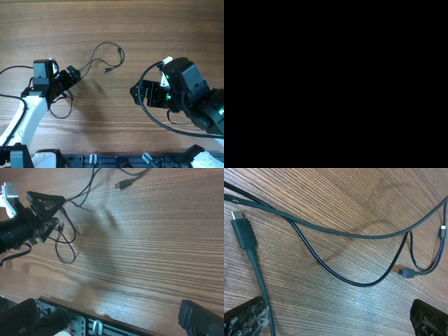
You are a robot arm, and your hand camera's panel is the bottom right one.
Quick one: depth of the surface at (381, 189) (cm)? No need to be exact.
About 20 cm.

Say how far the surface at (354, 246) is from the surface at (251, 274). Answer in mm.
It comes to 112 mm.

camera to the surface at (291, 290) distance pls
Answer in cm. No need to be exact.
Maybe 15 cm.

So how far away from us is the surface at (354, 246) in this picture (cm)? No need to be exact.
The camera is 19 cm from the surface at (354, 246).

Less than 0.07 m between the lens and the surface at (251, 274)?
Nope

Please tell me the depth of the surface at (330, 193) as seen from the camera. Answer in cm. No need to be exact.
16 cm or so.

